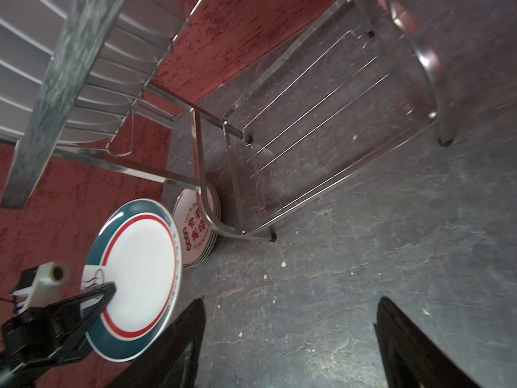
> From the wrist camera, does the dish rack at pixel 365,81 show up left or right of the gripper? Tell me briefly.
Hmm, right.
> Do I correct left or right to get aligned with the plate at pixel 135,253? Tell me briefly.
Should be left.
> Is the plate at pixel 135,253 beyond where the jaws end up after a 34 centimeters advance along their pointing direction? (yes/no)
no
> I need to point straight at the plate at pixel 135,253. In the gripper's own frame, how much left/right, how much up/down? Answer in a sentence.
It's 23.2 centimeters left and 13.9 centimeters down in the gripper's frame.
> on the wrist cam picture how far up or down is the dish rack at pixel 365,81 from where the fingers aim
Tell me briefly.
Estimate: 7.6 centimeters up.
